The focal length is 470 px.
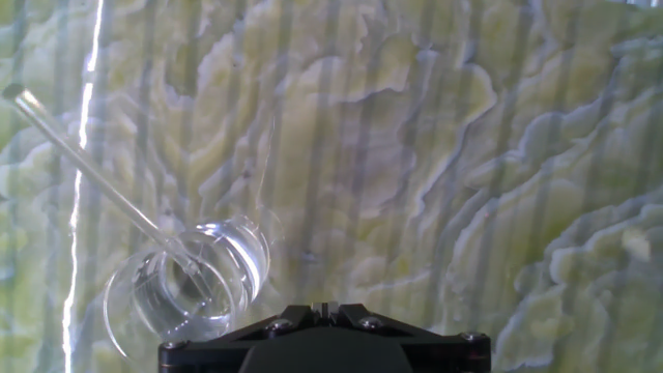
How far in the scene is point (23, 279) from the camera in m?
0.448

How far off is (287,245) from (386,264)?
0.302 ft

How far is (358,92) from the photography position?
15.96 inches

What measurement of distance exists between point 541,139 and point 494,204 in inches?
2.65

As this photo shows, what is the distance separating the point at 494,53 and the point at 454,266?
7.38 inches

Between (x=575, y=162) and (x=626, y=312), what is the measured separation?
142 millimetres

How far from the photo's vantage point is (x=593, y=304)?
1.362 feet

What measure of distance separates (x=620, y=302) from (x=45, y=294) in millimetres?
529

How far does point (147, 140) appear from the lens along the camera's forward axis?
1.386 ft

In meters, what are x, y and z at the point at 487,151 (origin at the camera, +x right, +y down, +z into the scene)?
(0.132, -0.026, 0.404)

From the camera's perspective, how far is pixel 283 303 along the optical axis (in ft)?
1.425

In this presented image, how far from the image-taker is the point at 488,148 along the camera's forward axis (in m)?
0.404

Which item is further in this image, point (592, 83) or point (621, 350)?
point (621, 350)

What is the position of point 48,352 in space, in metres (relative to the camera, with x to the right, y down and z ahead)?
(-0.279, 0.166, 0.457)

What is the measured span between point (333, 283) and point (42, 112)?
12.01 inches

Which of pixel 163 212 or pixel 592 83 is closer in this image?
pixel 592 83

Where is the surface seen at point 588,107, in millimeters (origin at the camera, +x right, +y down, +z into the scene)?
(213, -63, 395)

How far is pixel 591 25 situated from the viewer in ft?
1.270

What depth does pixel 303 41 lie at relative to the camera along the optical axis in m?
0.403

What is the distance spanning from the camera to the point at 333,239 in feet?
1.388
